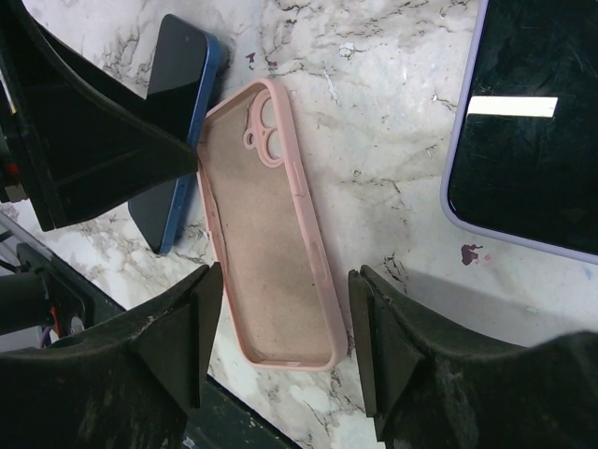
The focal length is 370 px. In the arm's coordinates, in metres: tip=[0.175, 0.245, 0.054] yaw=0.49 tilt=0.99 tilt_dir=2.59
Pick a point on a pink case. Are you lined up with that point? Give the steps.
Pink case: at (260, 215)
Going straight down, the gripper lands at: (341, 261)
Error right in the image ~ -0.050 m
Error up in the image ~ 0.023 m
Image right, in the arm's axes = (cos(yaw), sin(yaw)) = (cos(0.49), sin(0.49)) = (0.882, 0.471)
Image up, in the arm's axes = (-sin(yaw), cos(yaw)) = (-0.471, 0.882)
Move = error right * image right + error up * image up = -0.050 * (0.882, 0.471) + 0.023 * (-0.471, 0.882) = (-0.055, -0.003) m
New position = tip + move = (0.175, 0.245) + (-0.055, -0.003) = (0.120, 0.242) m
Distance to move = sqrt((-0.055)**2 + (-0.003)**2) = 0.055 m
Lined up (within 0.02 m)? 0.055 >= 0.02, so no
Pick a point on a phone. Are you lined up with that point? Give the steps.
Phone: at (188, 51)
Going straight down, the gripper lands at: (341, 261)
Error right in the image ~ -0.086 m
Error up in the image ~ 0.116 m
Image right, in the arm's axes = (cos(yaw), sin(yaw)) = (cos(0.49), sin(0.49)) = (0.882, 0.471)
Image up, in the arm's axes = (-sin(yaw), cos(yaw)) = (-0.471, 0.882)
Move = error right * image right + error up * image up = -0.086 * (0.882, 0.471) + 0.116 * (-0.471, 0.882) = (-0.130, 0.062) m
New position = tip + move = (0.175, 0.245) + (-0.130, 0.062) = (0.045, 0.307) m
Distance to move = sqrt((-0.130)**2 + 0.062**2) = 0.144 m
Lined up (within 0.02 m)? 0.144 >= 0.02, so no
